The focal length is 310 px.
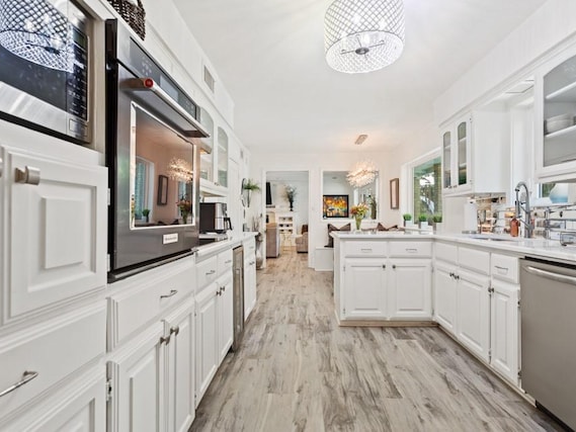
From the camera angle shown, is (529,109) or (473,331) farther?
(529,109)

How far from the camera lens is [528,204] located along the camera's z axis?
2.48 m

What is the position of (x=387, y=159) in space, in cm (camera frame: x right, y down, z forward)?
(225, -128, 699)

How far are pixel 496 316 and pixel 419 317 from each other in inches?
41.9

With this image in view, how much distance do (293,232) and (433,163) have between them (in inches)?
287

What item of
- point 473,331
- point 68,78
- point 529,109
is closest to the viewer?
point 68,78

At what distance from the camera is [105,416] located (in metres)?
0.80

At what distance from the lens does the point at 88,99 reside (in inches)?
31.6

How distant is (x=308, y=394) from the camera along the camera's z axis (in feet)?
6.29

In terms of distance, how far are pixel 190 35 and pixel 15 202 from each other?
2.29m

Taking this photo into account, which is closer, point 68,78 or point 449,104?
point 68,78

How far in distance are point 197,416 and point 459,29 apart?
3.13 metres

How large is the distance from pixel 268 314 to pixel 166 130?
8.87 ft

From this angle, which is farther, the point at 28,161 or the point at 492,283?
the point at 492,283

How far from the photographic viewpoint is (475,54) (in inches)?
106

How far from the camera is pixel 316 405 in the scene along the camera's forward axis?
1805mm

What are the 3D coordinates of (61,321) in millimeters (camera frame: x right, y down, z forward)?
(-474, 220, 655)

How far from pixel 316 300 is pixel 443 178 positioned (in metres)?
2.17

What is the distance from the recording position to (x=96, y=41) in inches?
32.8

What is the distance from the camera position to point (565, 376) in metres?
1.48

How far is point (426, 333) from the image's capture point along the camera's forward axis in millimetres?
2910

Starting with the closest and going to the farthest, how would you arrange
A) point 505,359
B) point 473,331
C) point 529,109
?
1. point 505,359
2. point 473,331
3. point 529,109

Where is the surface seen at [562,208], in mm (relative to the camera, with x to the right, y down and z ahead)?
(2001, -52, 2240)
